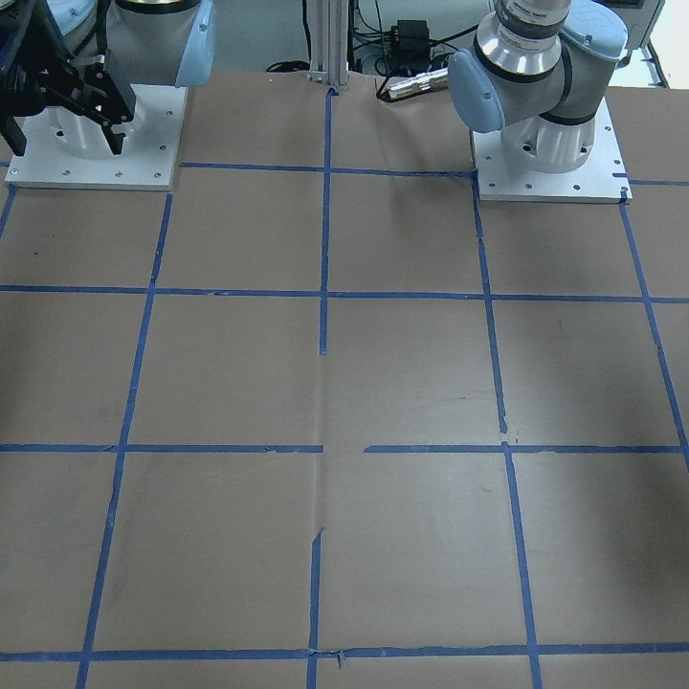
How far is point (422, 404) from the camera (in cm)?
89.2
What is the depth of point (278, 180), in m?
1.080
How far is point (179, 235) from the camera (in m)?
1.010
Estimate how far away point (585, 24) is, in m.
0.926
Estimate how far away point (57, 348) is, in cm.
90.4
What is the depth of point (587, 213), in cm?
108.0
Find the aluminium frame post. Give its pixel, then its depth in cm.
(328, 18), 108.5 cm
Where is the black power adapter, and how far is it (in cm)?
(412, 35), 227.3 cm
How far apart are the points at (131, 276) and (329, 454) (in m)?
0.402
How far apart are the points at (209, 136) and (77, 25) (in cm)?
26.3
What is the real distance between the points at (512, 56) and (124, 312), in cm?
62.6
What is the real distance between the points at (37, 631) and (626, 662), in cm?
65.1
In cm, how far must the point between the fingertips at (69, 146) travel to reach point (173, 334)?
34.0
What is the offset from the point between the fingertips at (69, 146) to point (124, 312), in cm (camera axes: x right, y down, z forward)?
-6.2, 14.0, 30.5
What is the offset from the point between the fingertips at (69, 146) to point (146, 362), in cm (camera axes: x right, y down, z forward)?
-1.8, 21.0, 26.9
